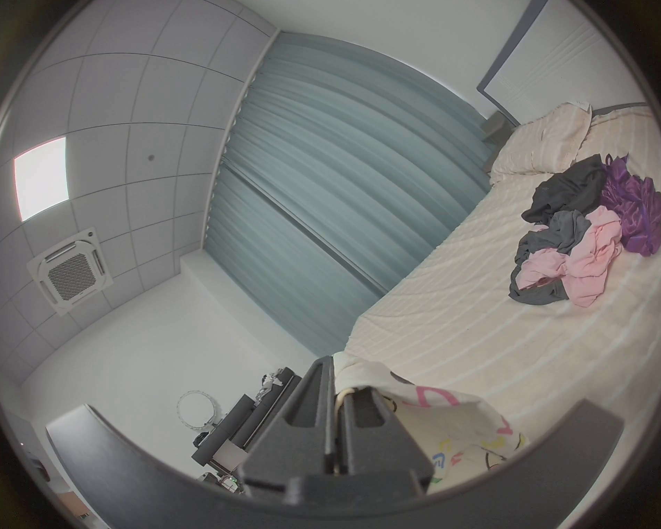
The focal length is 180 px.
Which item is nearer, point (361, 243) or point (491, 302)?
point (491, 302)

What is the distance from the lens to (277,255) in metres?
2.09

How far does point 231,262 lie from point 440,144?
296.3cm

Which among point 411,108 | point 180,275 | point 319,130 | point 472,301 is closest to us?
point 472,301

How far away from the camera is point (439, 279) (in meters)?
0.82

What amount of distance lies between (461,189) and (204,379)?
3504 mm

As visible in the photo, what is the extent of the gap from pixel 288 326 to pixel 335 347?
2.493ft

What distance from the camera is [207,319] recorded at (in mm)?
2410

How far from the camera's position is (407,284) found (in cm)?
117.0

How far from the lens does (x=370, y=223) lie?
1.53 m

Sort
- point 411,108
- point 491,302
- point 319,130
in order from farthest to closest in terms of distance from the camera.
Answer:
point 319,130
point 411,108
point 491,302

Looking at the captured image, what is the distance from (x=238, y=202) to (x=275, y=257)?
0.86 meters

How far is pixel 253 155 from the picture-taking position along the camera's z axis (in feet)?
5.66

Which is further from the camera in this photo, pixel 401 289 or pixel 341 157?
pixel 341 157

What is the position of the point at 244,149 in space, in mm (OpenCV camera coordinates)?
(-994, -1335, 1745)

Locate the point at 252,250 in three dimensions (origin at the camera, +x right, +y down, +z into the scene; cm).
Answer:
(-101.8, -18.8, 223.6)

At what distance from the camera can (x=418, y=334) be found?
2.211 ft

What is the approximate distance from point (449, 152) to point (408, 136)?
35.3 cm

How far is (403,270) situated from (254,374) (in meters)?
2.44

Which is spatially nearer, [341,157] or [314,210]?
[341,157]

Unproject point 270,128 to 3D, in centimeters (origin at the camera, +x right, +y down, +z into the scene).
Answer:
(-62.1, -140.8, 153.6)

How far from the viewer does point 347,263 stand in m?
1.77

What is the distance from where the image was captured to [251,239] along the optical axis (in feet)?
7.12
